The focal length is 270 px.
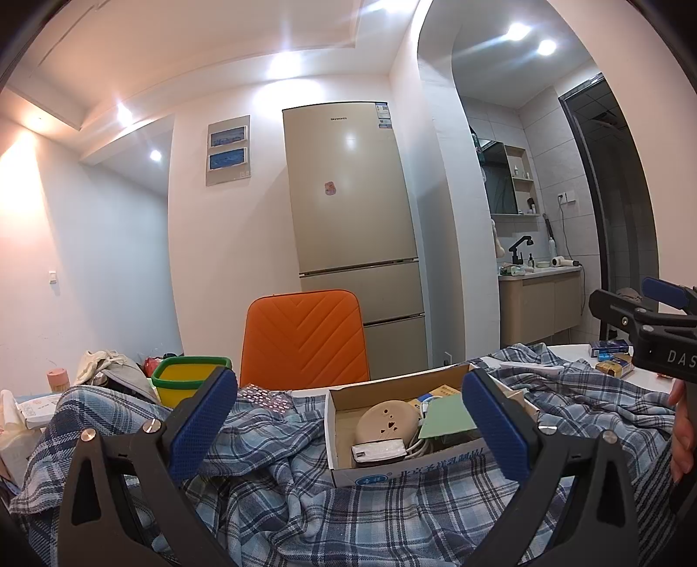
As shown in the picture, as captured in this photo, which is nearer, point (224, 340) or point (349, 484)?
point (349, 484)

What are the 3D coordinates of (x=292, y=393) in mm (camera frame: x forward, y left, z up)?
(497, 109, -202)

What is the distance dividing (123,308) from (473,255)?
3.281m

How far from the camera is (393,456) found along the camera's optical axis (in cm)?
20.4

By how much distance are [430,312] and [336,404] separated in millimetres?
1445

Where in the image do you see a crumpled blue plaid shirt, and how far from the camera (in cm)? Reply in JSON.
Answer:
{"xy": [270, 480], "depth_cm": 22.9}

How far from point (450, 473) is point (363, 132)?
1284mm

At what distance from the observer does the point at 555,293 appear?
1317 mm

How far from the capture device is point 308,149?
1077 millimetres

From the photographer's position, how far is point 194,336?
5.153 feet

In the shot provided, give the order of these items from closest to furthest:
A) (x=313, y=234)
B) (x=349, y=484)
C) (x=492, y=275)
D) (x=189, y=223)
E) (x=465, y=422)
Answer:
(x=349, y=484)
(x=465, y=422)
(x=313, y=234)
(x=492, y=275)
(x=189, y=223)

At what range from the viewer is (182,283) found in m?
1.541

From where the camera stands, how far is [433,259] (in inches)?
61.91

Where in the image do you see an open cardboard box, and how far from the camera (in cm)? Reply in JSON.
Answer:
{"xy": [343, 471], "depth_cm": 21.1}

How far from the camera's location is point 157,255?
2793 mm

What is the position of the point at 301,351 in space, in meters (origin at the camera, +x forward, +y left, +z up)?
(0.702, 0.124, -0.162)

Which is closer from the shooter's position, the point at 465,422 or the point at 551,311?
the point at 465,422

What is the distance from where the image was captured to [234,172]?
153.0 cm

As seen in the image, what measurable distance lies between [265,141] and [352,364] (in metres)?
1.580
